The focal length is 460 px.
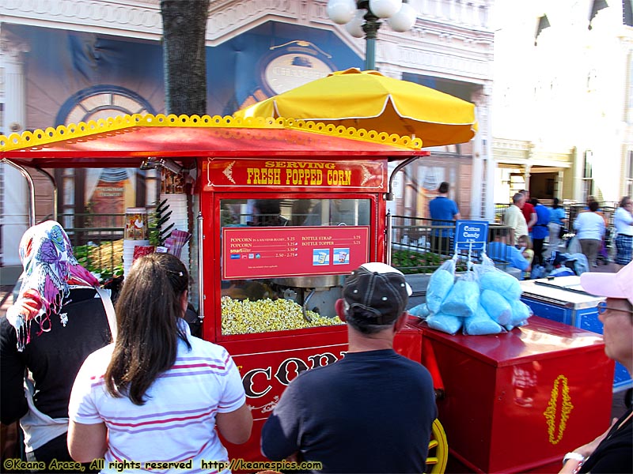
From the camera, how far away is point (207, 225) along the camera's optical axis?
2.68 metres

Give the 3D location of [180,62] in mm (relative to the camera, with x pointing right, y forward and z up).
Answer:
(-1186, 4008, 1523)

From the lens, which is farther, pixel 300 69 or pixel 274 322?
pixel 300 69

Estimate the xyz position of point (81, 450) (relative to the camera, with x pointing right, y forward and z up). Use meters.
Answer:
(-0.77, 1.52, -0.70)

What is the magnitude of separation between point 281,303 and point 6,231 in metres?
6.25

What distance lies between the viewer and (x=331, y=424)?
1.36m

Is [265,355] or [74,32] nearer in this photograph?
[265,355]

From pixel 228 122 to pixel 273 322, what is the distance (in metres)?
1.31

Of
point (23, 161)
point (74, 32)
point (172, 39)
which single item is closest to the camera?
point (23, 161)

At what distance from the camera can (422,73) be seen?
10125mm

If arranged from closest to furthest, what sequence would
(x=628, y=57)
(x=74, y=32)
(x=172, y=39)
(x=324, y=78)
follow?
(x=172, y=39) → (x=324, y=78) → (x=74, y=32) → (x=628, y=57)

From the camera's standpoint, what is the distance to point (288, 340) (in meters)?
2.88

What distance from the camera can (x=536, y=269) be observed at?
796cm

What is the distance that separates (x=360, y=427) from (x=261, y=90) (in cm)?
809

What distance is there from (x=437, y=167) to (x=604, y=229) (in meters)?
3.56

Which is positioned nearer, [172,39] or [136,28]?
[172,39]

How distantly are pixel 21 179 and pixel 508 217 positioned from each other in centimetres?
814

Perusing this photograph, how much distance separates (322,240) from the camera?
2.96 meters

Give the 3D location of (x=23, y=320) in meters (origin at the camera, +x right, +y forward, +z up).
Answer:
(-1.13, 1.78, -0.32)

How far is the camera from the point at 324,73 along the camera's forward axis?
9195 millimetres

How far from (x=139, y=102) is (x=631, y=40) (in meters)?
16.8

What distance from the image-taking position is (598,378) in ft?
10.5

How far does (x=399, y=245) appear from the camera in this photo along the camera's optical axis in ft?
26.5
